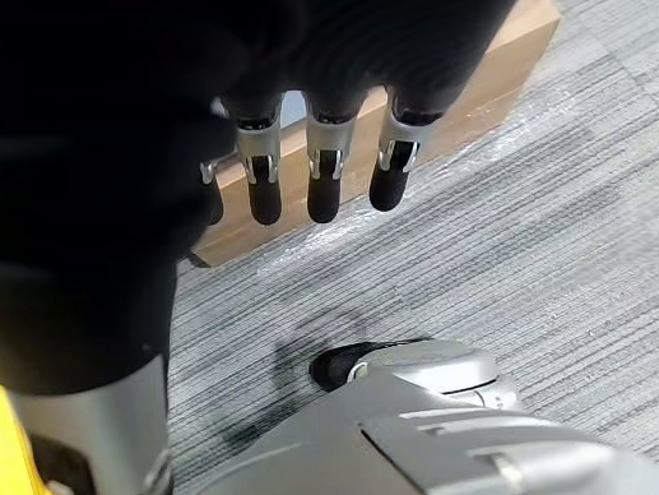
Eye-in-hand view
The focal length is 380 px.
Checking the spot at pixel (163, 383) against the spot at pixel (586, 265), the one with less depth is the spot at pixel (163, 383).
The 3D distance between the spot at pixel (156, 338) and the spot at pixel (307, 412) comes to 11 cm.
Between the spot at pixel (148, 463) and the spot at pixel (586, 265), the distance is 62 cm.
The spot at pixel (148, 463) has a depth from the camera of 8 cm.
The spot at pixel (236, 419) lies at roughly 53 cm from the camera.
